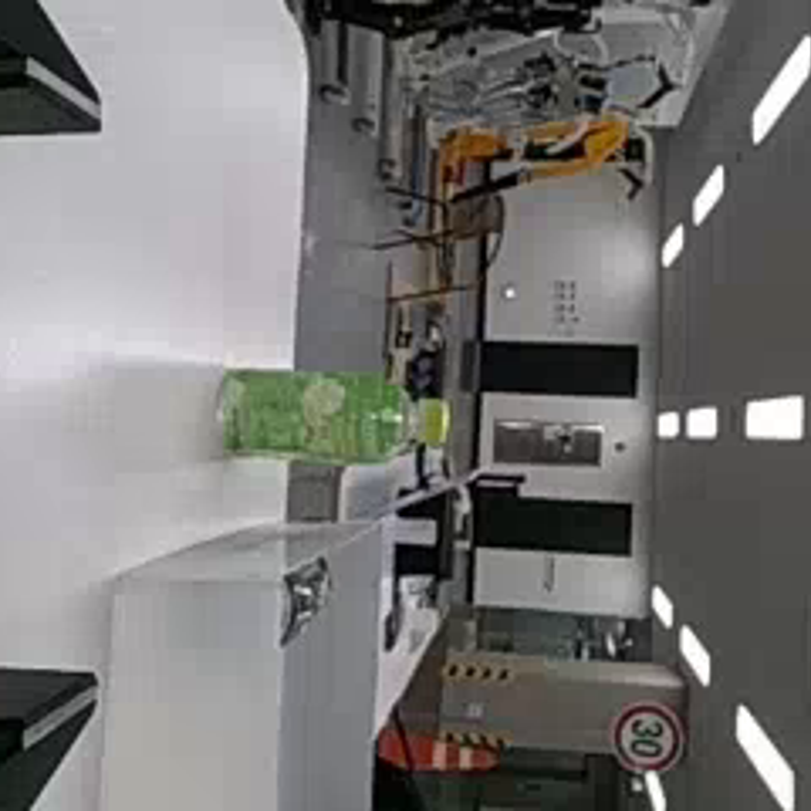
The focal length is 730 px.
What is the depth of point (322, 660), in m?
0.635
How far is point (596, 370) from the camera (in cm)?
776.7
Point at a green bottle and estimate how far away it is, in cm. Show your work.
Position in the image: (326, 417)
Endpoints: (332, 461), (335, 373)
Size in pixels = sqrt((335 - 332)^2 + (461 - 373)^2) = 88 px
True size: about 5.5 cm
Distance = focal length * true size / size in pixels = 730 * 5.5 / 88 = 45.6 cm
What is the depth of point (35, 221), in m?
0.308
